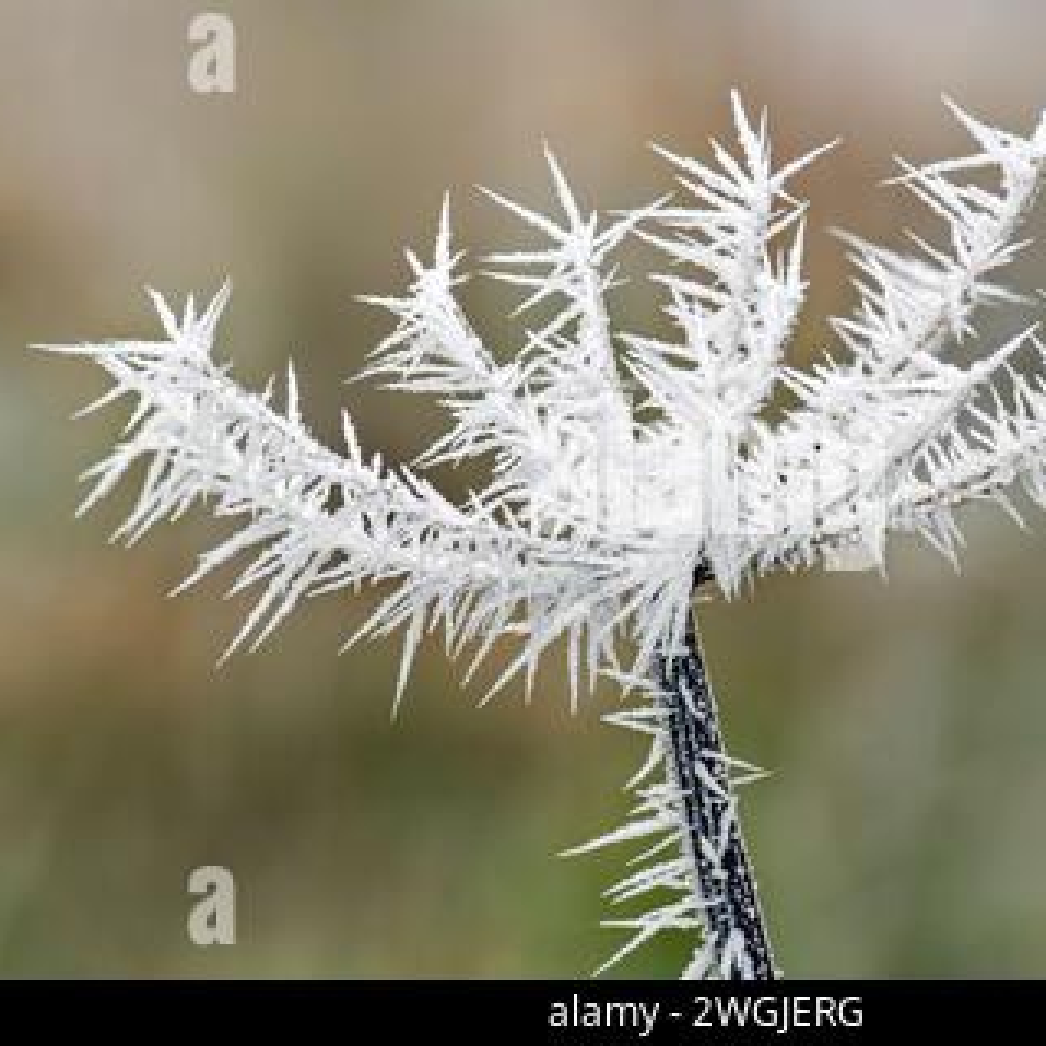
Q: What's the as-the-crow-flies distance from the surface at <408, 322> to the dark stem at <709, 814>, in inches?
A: 1.1 in
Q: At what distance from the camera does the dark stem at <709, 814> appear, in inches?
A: 5.3 in
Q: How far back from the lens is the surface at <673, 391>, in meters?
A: 0.142 m
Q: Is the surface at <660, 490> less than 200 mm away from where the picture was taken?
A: yes
